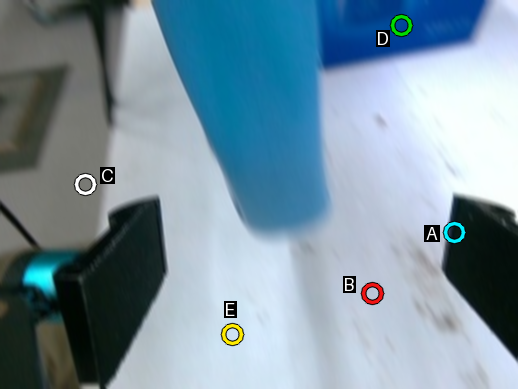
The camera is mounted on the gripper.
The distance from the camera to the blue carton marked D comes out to 0.336 m.
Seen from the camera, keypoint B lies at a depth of 0.235 m.
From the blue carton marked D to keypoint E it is 0.318 m.
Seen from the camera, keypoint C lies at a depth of 1.268 m.
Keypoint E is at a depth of 0.232 m.
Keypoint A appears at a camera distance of 0.096 m.
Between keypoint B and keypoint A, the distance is 0.151 m.
